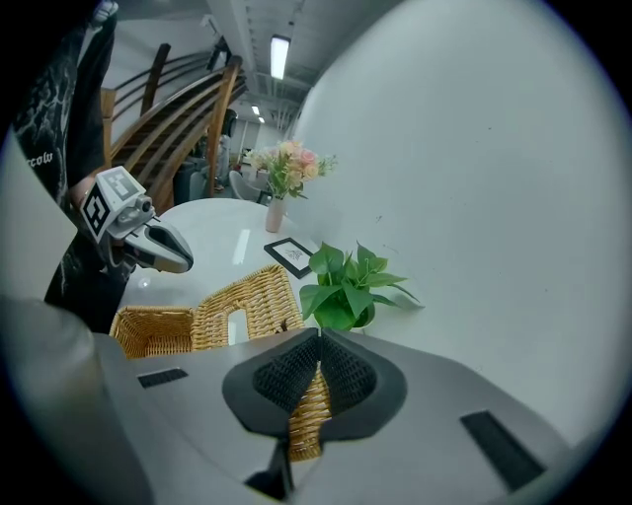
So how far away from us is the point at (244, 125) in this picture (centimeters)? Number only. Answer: 321.1
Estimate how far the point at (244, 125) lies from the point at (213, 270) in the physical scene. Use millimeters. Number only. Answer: 5103
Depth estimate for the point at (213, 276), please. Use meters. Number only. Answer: 0.309
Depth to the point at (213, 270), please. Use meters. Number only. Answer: 0.322
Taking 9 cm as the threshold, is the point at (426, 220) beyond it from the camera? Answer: Yes
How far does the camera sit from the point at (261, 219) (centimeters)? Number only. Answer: 59.6
